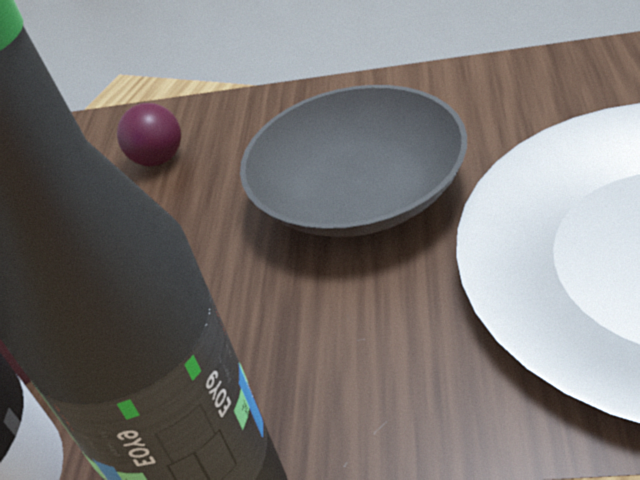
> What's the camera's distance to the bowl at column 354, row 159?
About 46.6 cm
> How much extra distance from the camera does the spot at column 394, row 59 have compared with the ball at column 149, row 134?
About 156.9 cm
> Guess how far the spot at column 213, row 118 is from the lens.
About 53.6 cm
